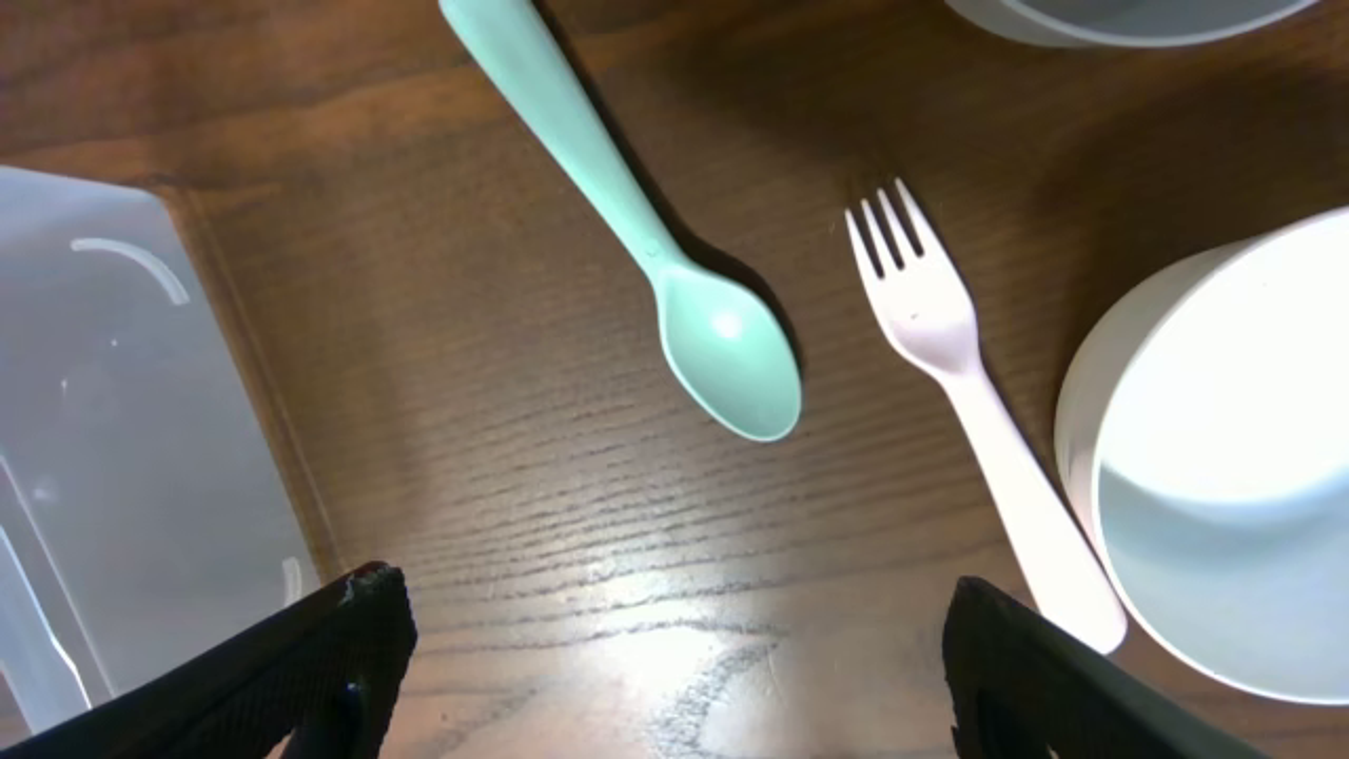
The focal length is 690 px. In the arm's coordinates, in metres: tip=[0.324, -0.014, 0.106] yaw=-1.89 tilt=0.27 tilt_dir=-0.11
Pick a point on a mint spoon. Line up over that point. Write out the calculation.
Mint spoon: pixel (728, 348)
Going straight down, the gripper lands at: (691, 426)
Error right in the image ≈ 0.011 m
Error up in the image ≈ 0.026 m
Image right, in the arm's axes = (cos(yaw), sin(yaw)) = (cos(-1.89), sin(-1.89)) = (-0.314, -0.949)
Image up, in the arm's axes = (-sin(yaw), cos(yaw)) = (0.949, -0.314)
Move = error right * image right + error up * image up = 0.011 * (-0.314, -0.949) + 0.026 * (0.949, -0.314) = (0.021, -0.019) m
Target = tip + move = (0.324, -0.014) + (0.021, -0.019) = (0.345, -0.033) m
Distance to move = sqrt(0.021^2 + (-0.019)^2) = 0.028 m
Lined up before the move (within 0.02 m)? 0.028 >= 0.02, so no
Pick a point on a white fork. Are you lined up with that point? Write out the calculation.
White fork: pixel (915, 287)
Going straight down, the gripper lands at: (691, 426)
Error right in the image ≈ 0.063 m
Error up in the image ≈ 0.044 m
Image right, in the arm's axes = (cos(yaw), sin(yaw)) = (cos(-1.89), sin(-1.89)) = (-0.314, -0.949)
Image up, in the arm's axes = (-sin(yaw), cos(yaw)) = (0.949, -0.314)
Move = error right * image right + error up * image up = 0.063 * (-0.314, -0.949) + 0.044 * (0.949, -0.314) = (0.022, -0.074) m
Target = tip + move = (0.324, -0.014) + (0.022, -0.074) = (0.346, -0.088) m
Distance to move = sqrt(0.022^2 + (-0.074)^2) = 0.077 m
Lined up (within 0.02 m)? 0.077 >= 0.02, so no
